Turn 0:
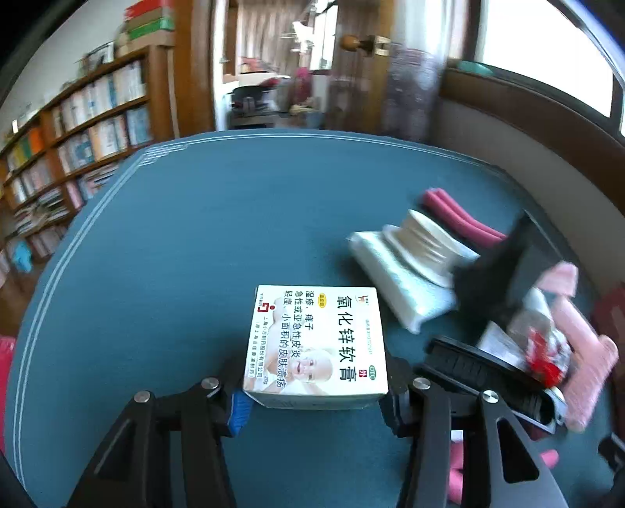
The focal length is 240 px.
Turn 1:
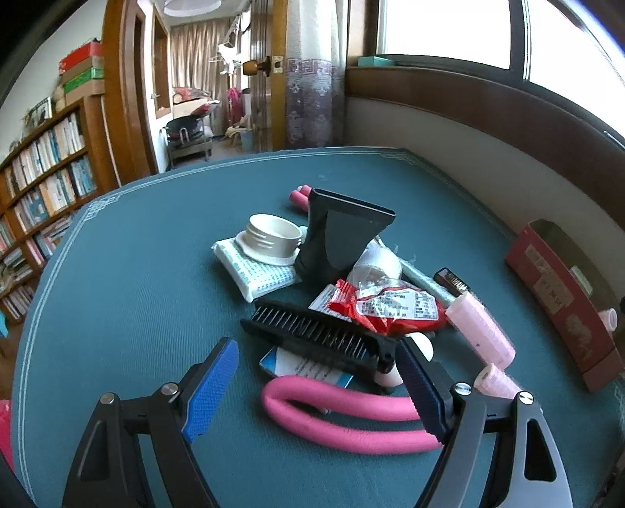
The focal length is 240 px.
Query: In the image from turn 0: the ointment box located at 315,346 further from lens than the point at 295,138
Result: No
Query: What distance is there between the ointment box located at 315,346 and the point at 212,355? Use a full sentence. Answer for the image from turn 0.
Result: The direct distance between the ointment box located at 315,346 and the point at 212,355 works out to 7.0 cm.
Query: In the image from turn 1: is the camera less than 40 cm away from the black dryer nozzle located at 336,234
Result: Yes
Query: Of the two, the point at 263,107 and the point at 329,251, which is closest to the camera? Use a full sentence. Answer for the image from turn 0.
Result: Weighing the point at 263,107 against the point at 329,251 for camera distance, the nearer is the point at 329,251.
